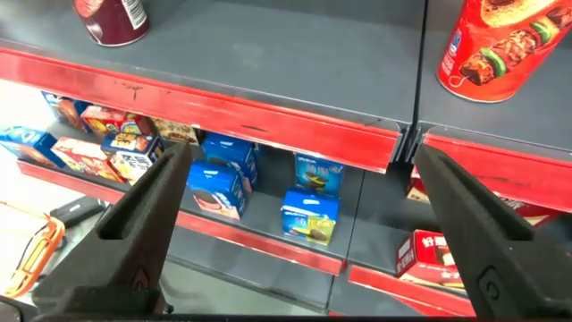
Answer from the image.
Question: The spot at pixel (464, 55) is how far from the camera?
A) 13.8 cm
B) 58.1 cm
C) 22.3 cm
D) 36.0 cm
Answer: C) 22.3 cm

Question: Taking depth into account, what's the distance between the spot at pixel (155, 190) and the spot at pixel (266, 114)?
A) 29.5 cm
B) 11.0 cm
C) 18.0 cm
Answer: C) 18.0 cm

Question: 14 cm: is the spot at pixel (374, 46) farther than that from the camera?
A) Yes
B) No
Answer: A) Yes

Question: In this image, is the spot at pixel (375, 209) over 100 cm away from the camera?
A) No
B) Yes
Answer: A) No

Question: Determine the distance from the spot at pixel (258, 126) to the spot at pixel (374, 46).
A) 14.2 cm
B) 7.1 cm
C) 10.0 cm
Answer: A) 14.2 cm

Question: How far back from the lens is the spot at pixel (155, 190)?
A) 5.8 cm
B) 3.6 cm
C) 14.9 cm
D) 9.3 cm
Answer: D) 9.3 cm

